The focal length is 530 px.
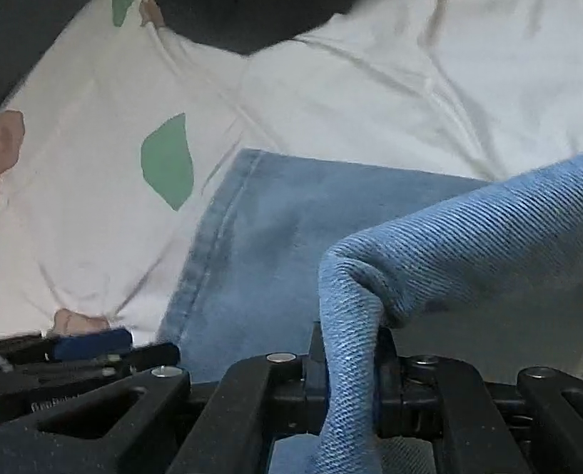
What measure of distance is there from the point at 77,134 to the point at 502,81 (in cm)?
37.8

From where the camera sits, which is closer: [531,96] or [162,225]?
[531,96]

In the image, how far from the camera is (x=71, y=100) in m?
0.483

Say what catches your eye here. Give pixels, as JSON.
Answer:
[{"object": "jeans", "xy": [273, 239]}]

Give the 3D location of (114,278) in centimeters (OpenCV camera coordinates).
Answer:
(-14.7, 3.5, 42.6)

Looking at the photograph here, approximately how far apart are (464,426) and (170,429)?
47mm

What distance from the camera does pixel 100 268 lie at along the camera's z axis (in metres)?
0.432

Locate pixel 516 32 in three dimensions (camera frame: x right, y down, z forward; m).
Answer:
(0.176, -0.162, 0.373)

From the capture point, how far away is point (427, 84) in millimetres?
381

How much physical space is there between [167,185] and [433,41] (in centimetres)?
24.2

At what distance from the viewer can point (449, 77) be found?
380 mm

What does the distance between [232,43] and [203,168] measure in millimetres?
110

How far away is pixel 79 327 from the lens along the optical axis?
430 mm

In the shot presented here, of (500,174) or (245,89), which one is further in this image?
(245,89)

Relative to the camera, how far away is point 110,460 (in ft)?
0.220

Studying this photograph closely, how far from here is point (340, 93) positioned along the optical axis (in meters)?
0.399

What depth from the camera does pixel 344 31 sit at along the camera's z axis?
0.401 metres
